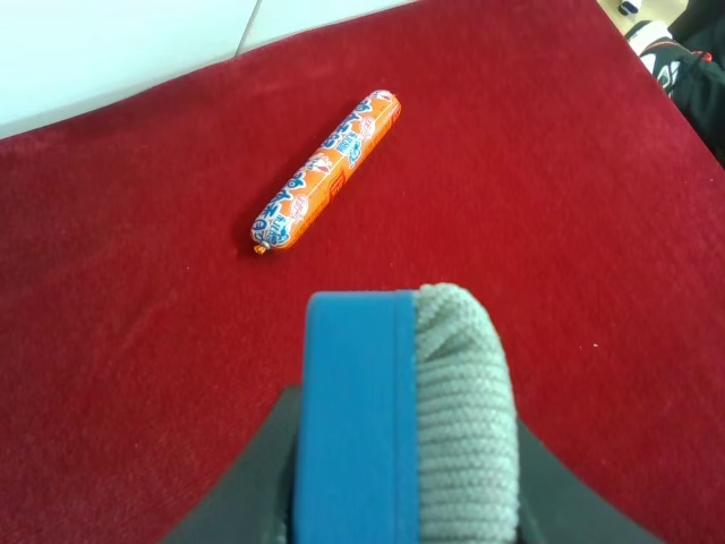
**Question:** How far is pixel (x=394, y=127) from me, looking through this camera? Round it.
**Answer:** 21 in.

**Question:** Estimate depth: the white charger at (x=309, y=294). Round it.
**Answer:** No white charger in view, so I can't say.

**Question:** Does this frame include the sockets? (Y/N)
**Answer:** N.

